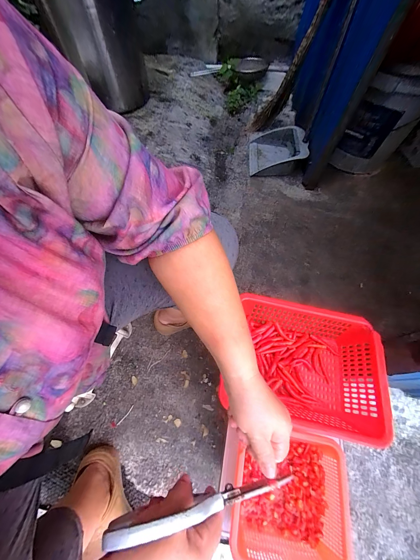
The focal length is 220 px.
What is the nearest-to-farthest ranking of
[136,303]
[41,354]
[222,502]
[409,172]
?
[41,354] → [222,502] → [136,303] → [409,172]

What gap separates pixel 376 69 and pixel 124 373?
122.8 cm

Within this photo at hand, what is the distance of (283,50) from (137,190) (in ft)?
5.723

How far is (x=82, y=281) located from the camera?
0.662 ft

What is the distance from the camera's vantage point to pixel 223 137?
1257 millimetres

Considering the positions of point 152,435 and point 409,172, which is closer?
point 152,435

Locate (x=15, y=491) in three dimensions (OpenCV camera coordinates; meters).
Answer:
(-0.239, 0.260, 0.274)

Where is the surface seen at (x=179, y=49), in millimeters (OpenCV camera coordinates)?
(-197, -1486, 1437)

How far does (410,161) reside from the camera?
1.109m

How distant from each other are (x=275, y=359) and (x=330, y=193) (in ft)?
2.880

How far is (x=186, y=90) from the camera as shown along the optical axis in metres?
1.343

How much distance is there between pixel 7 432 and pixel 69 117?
23.6cm

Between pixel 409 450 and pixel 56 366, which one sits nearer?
pixel 56 366

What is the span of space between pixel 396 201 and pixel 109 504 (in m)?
1.445

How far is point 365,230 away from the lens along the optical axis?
0.959 meters

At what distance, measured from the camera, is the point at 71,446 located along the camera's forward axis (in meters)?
0.357

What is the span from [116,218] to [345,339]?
1.669 feet

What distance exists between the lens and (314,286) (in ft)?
2.679

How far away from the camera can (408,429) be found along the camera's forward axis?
617 millimetres

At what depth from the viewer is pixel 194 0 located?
1265 millimetres

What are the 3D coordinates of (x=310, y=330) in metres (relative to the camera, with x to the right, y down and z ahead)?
(0.223, 0.113, 0.495)

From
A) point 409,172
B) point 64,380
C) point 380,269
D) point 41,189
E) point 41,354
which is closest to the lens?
point 41,189

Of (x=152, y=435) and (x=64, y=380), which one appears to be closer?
(x=64, y=380)
